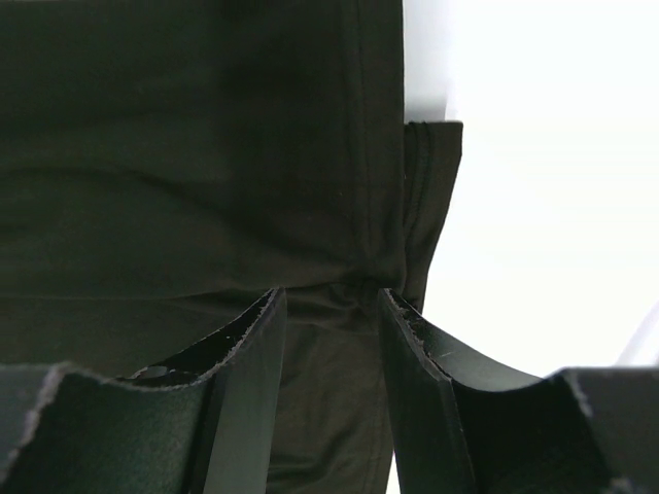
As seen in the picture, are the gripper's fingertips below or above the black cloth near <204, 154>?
below
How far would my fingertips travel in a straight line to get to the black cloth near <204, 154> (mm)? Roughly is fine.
approx. 76 mm
